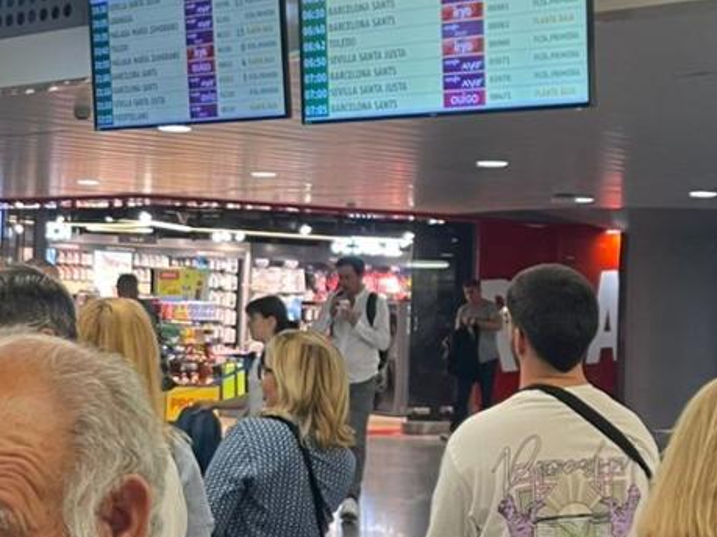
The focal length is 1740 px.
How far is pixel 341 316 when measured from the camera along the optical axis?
13.4m

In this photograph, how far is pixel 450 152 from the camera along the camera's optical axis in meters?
12.1

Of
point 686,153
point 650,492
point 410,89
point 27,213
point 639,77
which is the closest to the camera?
point 650,492

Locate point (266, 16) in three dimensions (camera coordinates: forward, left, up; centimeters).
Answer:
(542, 29, 79)

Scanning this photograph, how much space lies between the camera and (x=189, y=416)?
5838 millimetres

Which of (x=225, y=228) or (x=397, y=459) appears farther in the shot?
(x=225, y=228)

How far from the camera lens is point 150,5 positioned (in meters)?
5.81

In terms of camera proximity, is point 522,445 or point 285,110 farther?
point 285,110

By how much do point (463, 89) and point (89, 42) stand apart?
205 cm

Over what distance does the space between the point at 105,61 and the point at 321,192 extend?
34.9 ft

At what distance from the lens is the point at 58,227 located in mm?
19605

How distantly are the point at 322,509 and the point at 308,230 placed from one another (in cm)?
1576

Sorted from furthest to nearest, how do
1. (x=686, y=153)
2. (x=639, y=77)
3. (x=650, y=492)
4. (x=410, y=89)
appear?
(x=686, y=153) → (x=639, y=77) → (x=410, y=89) → (x=650, y=492)

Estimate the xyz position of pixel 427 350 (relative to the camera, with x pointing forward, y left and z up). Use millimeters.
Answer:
(21193, -826, -988)

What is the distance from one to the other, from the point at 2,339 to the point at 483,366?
17.5 metres

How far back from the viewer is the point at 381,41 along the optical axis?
514 centimetres

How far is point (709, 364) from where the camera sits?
21142 mm

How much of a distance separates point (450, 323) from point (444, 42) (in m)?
16.4

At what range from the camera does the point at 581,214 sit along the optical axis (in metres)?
19.4

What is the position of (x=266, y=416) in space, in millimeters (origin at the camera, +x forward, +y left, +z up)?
(4942, 262, -417)

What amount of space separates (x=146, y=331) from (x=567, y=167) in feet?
29.7

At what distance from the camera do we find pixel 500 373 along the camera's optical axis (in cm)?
2071
